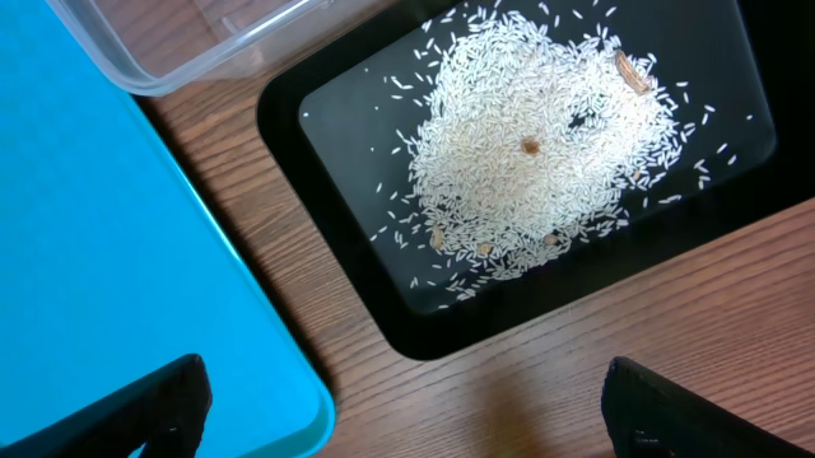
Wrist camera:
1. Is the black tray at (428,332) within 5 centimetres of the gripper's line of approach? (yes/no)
no
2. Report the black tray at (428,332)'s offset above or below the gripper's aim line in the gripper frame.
down by 11.4 centimetres
